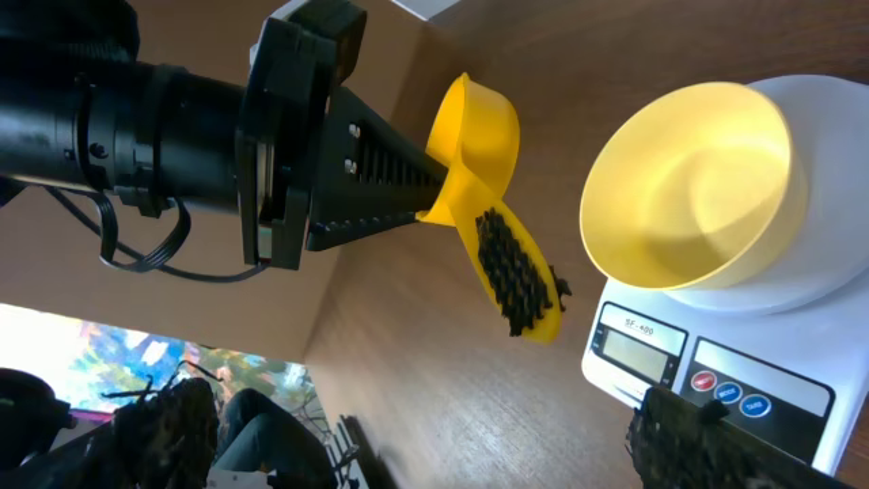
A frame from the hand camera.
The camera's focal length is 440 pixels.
the blue button at (x=755, y=406) lateral side vs the fingertips - right
the red button at (x=704, y=379) along-axis offset from the gripper tips - 130 millimetres
L/R offset from the fingertips to the scale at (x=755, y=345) - 175 millimetres to the right
the scale offset from the jaw tips along pointing direction - 122 millimetres
side offset from the fingertips to the red button at (x=704, y=379) - 160 millimetres to the right
the blue button at (x=755, y=406) forward distance from tips along the approach axis - 104 millimetres
